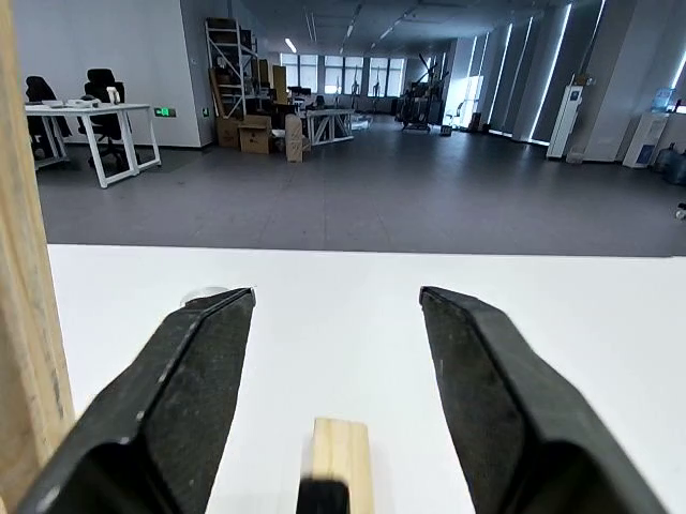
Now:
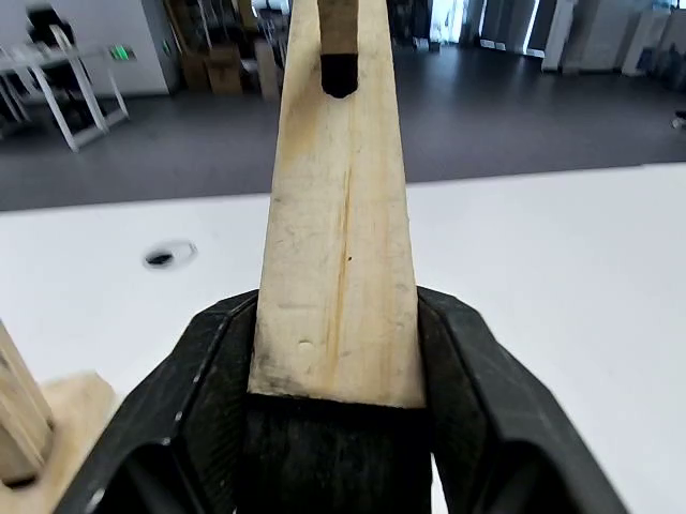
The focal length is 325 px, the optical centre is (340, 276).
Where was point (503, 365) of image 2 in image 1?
on the gripper
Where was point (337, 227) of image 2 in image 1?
moved
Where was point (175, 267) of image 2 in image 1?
hidden
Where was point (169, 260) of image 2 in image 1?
hidden
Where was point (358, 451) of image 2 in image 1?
moved
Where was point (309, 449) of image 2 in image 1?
moved
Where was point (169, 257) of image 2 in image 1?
hidden
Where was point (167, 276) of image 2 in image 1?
hidden
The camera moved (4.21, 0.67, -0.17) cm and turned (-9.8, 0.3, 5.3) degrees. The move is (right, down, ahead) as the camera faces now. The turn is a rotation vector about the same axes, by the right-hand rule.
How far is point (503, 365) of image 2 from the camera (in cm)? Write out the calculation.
Same point in image 1: it moves with the camera, so can't triangulate
Depth by eye ≈ 6.0 cm
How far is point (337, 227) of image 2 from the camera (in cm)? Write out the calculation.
Same point in image 1: it moved, so can't triangulate
Depth by eye ≈ 9.1 cm
